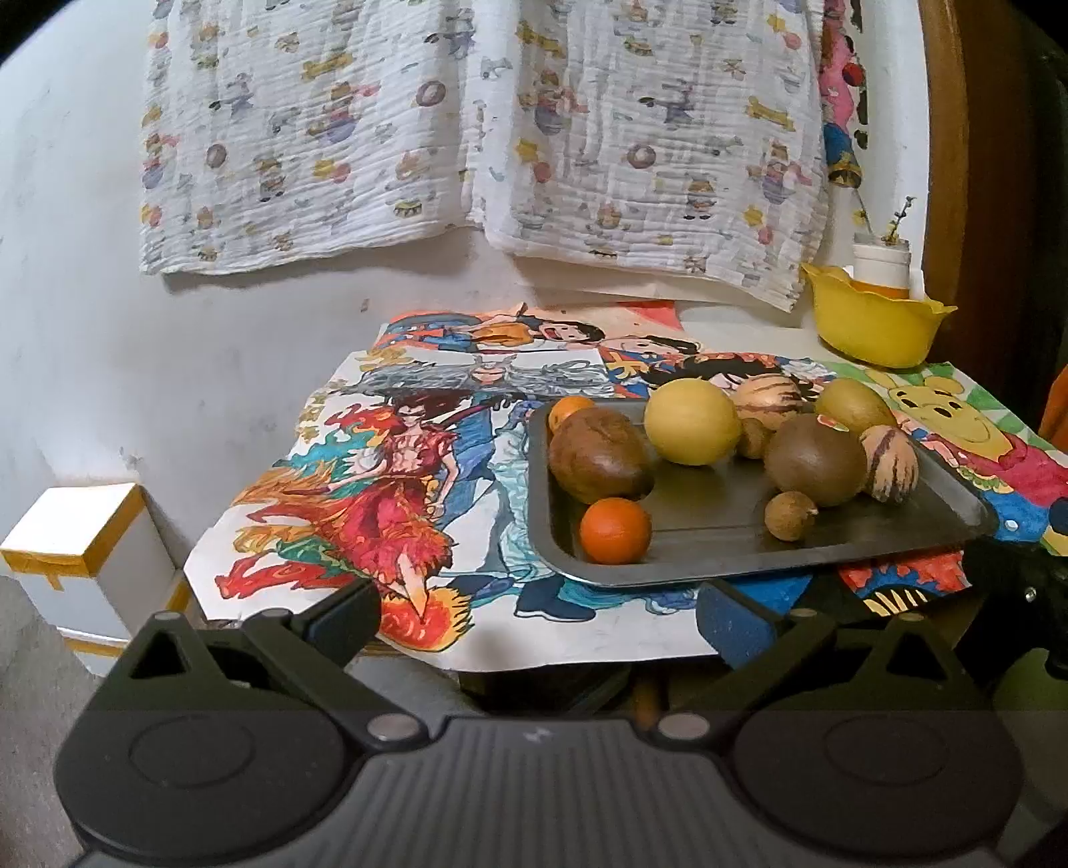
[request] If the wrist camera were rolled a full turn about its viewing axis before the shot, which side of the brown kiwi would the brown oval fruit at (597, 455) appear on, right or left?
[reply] left
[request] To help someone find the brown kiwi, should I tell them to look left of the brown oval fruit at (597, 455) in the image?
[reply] no
